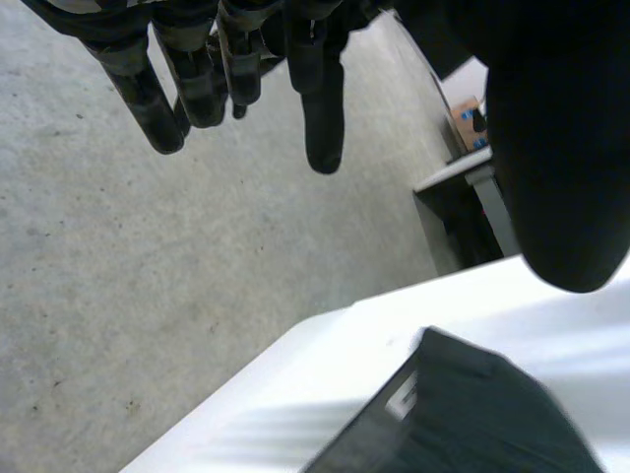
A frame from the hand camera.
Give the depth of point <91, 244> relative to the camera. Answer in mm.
678 mm
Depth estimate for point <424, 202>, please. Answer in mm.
1811 mm
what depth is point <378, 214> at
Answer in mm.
1453 mm
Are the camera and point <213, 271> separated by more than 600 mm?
Yes
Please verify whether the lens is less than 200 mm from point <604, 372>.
No
